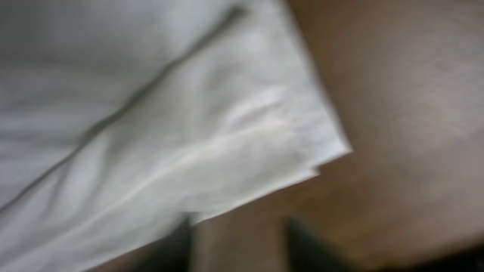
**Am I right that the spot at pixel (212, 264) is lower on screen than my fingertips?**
Yes

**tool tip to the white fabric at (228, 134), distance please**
Around 4.0 inches

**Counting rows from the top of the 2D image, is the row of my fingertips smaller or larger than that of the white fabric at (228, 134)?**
Larger

